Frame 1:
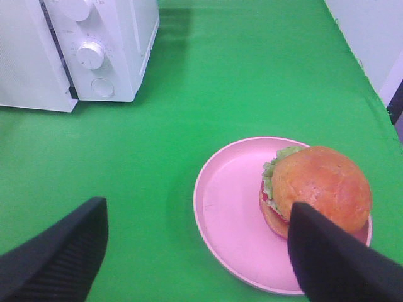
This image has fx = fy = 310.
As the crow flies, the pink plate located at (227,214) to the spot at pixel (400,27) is 15 inches.
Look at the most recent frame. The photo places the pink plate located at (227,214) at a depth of 15 inches.
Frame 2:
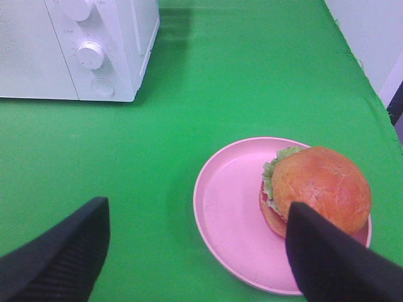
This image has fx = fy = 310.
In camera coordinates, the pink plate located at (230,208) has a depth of 16 inches.
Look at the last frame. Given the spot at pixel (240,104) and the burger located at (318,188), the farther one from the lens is the spot at pixel (240,104).
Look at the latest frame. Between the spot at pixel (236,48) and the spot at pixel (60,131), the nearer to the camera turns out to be the spot at pixel (60,131).
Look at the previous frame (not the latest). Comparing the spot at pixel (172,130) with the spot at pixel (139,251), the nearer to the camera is the spot at pixel (139,251).
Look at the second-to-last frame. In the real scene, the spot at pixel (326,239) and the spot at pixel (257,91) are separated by 19 inches, point to point.
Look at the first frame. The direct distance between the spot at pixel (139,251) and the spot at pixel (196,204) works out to 3 inches.
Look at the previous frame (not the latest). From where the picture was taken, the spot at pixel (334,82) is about 23 inches away.
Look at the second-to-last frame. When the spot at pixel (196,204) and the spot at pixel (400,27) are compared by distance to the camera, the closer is the spot at pixel (196,204).
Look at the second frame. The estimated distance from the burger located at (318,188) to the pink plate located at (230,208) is 5 inches.
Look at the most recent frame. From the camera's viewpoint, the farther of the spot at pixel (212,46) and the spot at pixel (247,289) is the spot at pixel (212,46).
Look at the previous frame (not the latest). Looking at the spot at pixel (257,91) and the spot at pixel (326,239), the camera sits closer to the spot at pixel (326,239).
